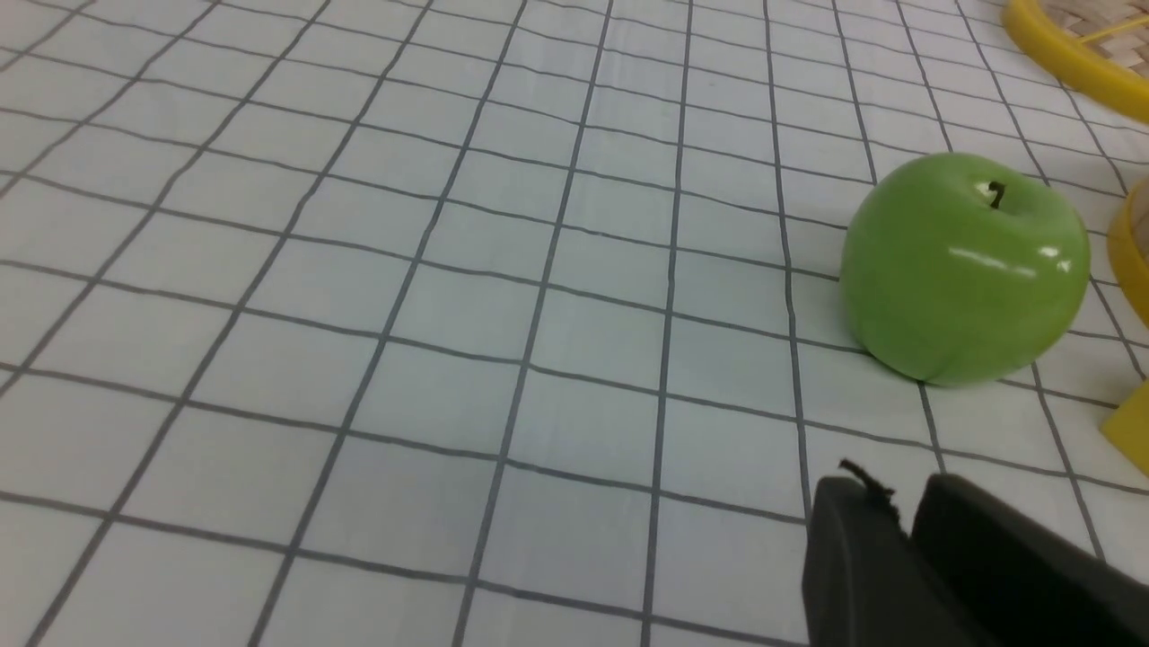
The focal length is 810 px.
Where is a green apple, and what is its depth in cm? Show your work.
Location: (967, 243)
Endpoints: (913, 376), (1009, 169)
Apparent size = sqrt((1009 - 913)**2 + (376 - 169)**2) = 228 px
Actual size ~ 7.7 cm
Depth = focal length * actual size / apparent size = 810 * 7.7 / 228 = 27.4 cm
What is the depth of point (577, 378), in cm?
26.9
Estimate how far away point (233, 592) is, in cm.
20.0
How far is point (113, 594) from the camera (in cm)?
19.4
